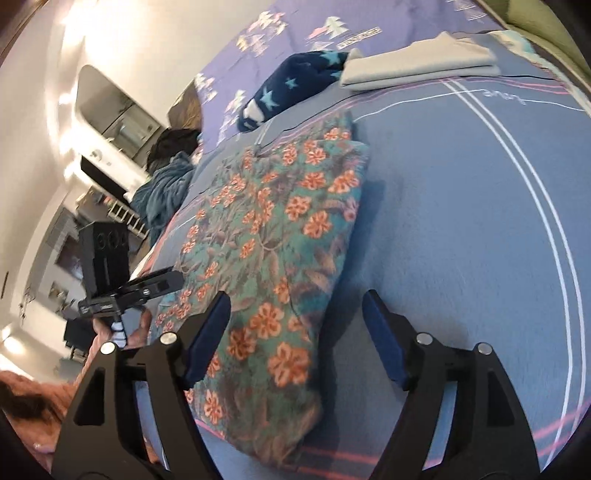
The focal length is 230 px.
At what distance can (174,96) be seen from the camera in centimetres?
141.5

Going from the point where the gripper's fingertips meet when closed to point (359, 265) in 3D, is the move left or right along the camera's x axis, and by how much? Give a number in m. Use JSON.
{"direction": "right", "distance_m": 0.036}

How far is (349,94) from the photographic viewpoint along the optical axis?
26.4 cm

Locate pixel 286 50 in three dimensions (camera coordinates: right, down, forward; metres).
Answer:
(-0.040, -0.787, 0.737)

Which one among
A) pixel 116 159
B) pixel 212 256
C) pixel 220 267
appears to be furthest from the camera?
pixel 116 159

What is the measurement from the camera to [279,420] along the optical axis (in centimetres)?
7.3

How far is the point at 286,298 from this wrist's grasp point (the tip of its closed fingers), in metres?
0.025

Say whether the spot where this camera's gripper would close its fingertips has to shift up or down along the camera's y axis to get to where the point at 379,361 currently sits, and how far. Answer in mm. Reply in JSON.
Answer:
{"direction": "down", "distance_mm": 25}

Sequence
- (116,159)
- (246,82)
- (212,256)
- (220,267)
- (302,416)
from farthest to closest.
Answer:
(116,159)
(246,82)
(212,256)
(220,267)
(302,416)

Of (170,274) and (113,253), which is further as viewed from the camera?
(113,253)

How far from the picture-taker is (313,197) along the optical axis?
0.138 metres

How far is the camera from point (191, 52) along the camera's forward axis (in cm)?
105.8

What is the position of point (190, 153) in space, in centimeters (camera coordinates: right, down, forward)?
(-65.2, -49.2, 123.0)

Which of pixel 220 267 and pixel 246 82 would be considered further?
pixel 246 82

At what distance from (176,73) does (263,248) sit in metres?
1.851

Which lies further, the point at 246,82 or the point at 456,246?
the point at 246,82

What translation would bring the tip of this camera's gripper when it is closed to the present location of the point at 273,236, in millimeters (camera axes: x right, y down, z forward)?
(-15, -35, 11)

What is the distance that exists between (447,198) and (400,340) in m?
0.091

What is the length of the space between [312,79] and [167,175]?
98.3 centimetres

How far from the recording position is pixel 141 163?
3010 mm

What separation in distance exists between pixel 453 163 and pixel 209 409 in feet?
0.717

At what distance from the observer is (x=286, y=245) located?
5.00 inches

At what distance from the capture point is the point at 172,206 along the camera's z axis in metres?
1.003

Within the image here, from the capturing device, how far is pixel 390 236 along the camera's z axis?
0.413ft

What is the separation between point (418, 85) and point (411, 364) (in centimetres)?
27.3

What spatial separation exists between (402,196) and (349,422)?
136 millimetres

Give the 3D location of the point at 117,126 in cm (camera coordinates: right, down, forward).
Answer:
(-311.9, -187.7, 271.5)
